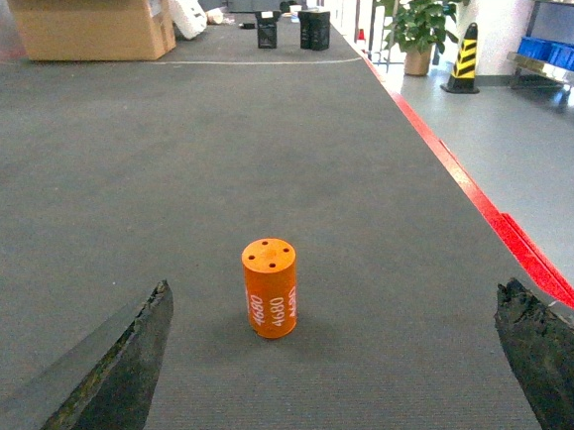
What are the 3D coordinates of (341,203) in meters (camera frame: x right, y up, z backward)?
(0.075, 0.015, -0.547)

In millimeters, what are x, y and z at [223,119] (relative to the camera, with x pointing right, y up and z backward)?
(-138, 207, -868)

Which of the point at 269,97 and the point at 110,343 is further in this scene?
the point at 269,97

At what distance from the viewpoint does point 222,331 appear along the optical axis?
35.0 cm

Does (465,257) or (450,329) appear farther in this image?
(465,257)

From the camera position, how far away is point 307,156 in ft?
2.279

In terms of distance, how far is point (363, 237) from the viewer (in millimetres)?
476

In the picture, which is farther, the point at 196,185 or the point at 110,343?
the point at 196,185

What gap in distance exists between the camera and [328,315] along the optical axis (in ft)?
1.200

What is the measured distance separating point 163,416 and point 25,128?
827 millimetres

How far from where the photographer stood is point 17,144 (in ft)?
2.487

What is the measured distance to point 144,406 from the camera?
0.074 m

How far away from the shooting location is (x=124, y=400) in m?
0.066

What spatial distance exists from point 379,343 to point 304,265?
125mm

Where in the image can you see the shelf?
(551,70)

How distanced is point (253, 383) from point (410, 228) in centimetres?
28.4

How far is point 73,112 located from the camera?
918 mm

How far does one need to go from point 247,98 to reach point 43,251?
656 millimetres
